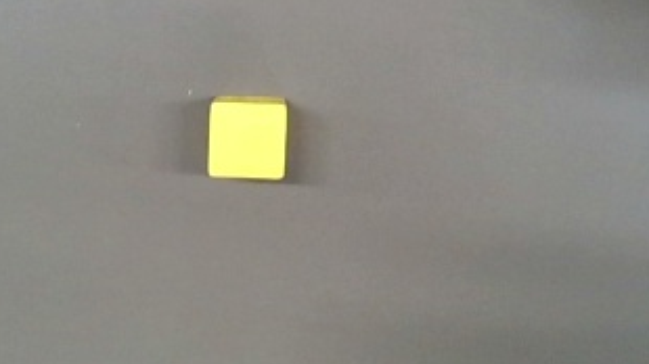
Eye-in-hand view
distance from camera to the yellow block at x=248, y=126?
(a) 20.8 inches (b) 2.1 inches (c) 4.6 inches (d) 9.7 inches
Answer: a
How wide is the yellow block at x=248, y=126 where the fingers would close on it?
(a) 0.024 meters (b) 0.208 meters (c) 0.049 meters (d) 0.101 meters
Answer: c
